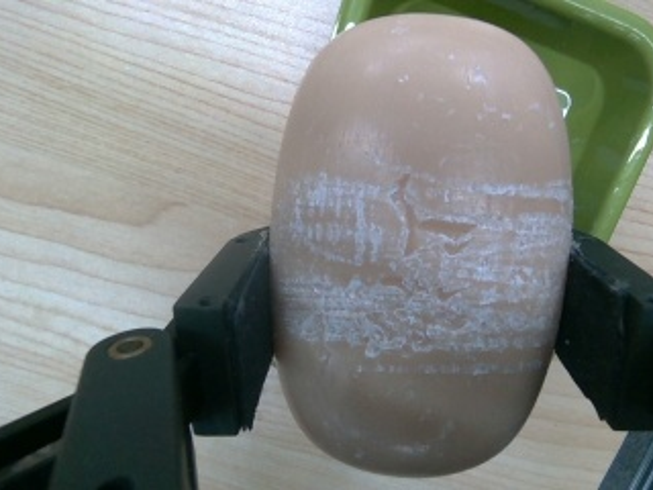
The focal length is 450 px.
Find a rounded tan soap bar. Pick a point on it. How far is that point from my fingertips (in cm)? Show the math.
Where the fingertips would meet: at (420, 270), depth ≈ 11.2 cm
Rounded tan soap bar: at (423, 209), depth ≈ 7.1 cm
Ahead = object depth - fingertip depth = 7.1 - 11.2 = -4.1 cm
Right of the fingertips ≈ -0.3 cm
Down from the fingertips ≈ -1.2 cm
Distance = sqrt(ahead^2 + right^2 + down^2) = sqrt((-4.1)^2 + (-0.3)^2 + (-1.2)^2) = 4.3 cm
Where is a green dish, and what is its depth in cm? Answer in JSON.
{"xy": [600, 47], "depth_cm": 12.2}
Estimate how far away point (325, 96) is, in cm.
7.4
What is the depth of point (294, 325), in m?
0.081
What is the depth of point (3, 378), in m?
0.170
